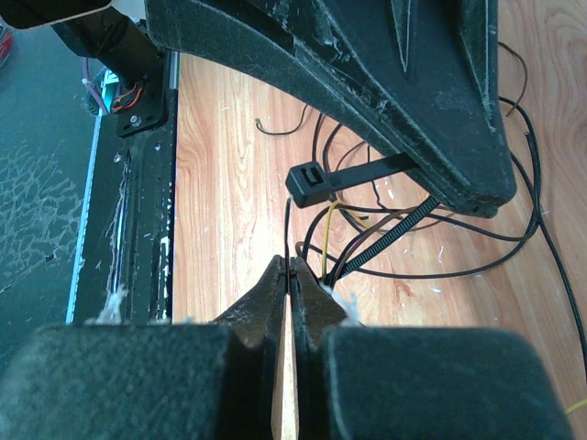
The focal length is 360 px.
Along the viewing direction, how far away is the surface at (77, 21)?
About 36 cm.

Hey, which is nearer the camera, the surface at (49, 247) or the surface at (430, 394)?
The surface at (430, 394) is the nearer one.

Tell me how far into the scene the surface at (116, 128) sits, measured from the camera.
The depth is 45 cm.

Which of these is closer to the viewer: the surface at (180, 176) or the surface at (151, 416)?
The surface at (151, 416) is closer to the camera.

What's the distance to the surface at (468, 54) from the camera position?
Approximately 10 cm.

